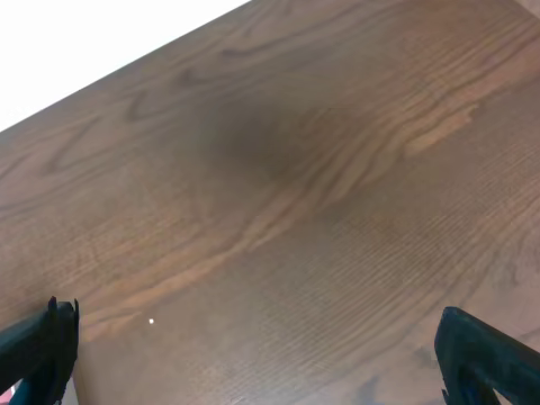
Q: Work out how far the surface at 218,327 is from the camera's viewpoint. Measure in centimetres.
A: ~40.3 cm.
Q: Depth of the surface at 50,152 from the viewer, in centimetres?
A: ~50.3 cm.
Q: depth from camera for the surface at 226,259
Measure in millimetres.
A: ~429 mm.
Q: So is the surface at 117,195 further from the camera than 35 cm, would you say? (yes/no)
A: Yes.
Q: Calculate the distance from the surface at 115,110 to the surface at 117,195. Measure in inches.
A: ~5.3 in.
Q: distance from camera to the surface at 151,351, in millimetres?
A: ~400 mm.
